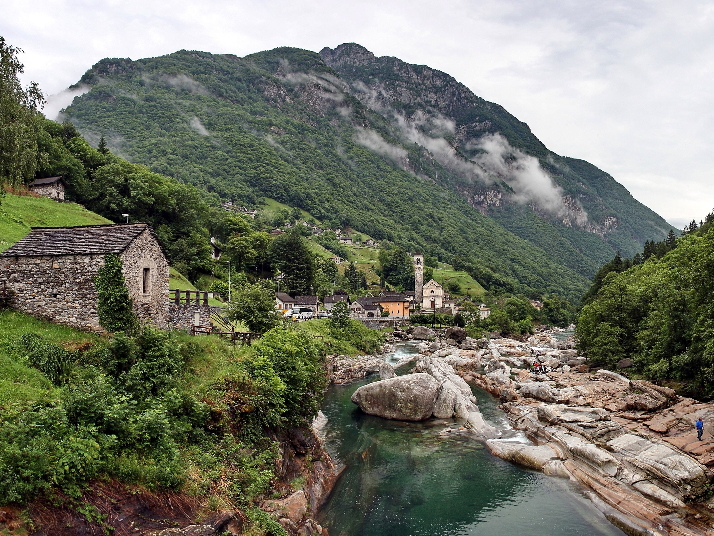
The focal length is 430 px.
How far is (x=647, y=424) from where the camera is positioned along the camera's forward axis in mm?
27733

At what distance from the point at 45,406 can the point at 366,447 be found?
794 inches

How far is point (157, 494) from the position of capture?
478 inches

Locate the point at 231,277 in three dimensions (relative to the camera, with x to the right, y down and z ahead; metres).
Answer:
(-22.47, 1.65, 78.89)

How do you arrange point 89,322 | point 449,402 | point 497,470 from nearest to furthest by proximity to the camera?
point 89,322 < point 497,470 < point 449,402

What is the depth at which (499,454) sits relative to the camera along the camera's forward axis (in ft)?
89.5

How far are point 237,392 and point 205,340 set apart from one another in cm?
494

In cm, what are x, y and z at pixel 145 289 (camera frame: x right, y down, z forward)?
(-1040, 105, 2191)

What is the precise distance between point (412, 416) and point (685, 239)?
3795 centimetres

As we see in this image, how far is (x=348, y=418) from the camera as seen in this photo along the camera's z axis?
113 feet

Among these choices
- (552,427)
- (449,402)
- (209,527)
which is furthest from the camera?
(449,402)

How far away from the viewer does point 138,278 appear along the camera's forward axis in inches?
830

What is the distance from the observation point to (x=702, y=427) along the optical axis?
24280 millimetres

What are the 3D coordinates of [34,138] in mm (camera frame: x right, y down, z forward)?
(-14173, -5697, 19805)

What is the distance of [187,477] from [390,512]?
1119 cm

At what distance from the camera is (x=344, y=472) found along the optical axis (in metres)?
24.5

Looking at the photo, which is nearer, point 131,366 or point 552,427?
point 131,366

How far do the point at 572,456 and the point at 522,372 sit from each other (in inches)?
1088

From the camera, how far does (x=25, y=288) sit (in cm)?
1944

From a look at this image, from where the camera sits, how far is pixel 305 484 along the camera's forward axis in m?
19.8

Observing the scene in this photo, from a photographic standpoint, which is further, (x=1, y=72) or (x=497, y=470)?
(x=497, y=470)

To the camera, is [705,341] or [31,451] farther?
[705,341]

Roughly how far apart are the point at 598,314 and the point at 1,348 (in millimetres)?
55972
